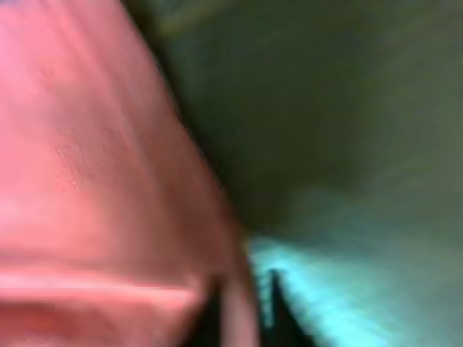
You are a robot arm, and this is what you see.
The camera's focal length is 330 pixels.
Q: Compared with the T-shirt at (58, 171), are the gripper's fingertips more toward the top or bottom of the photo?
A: bottom
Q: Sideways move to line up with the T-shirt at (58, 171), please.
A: 6.6 cm left
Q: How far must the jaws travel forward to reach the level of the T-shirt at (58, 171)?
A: 3.3 cm
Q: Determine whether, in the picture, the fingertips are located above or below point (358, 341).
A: above
